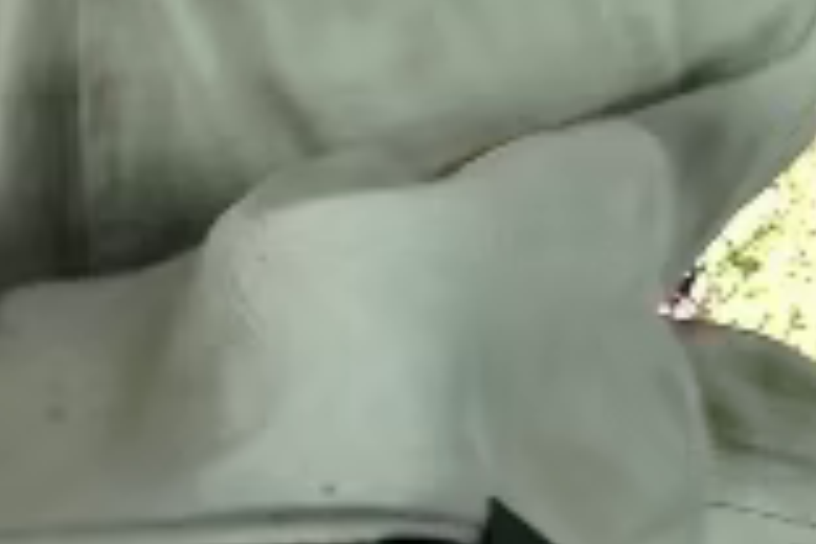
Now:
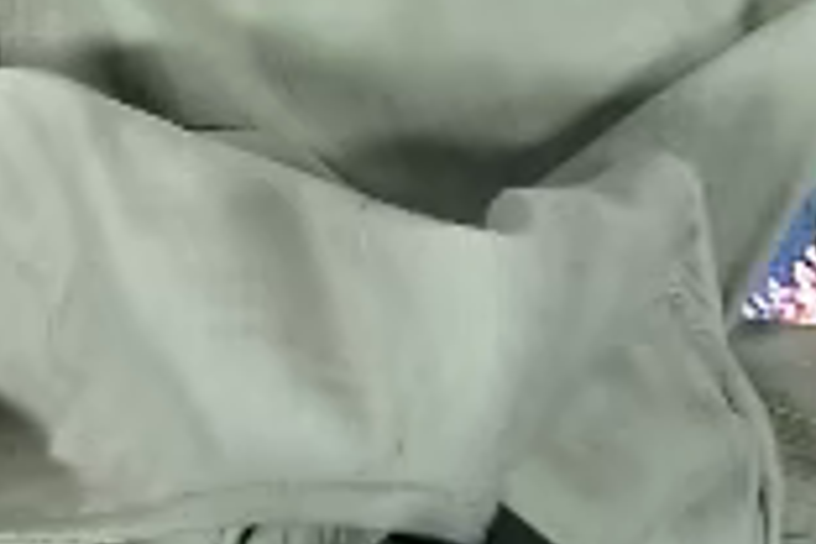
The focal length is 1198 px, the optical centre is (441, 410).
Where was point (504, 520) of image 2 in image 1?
on the gripper
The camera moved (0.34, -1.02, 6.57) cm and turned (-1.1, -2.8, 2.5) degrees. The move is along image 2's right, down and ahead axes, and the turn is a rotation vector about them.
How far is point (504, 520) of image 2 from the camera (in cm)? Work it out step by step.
Same point in image 1: it moves with the camera, so can't triangulate
Depth ≈ 15.6 cm
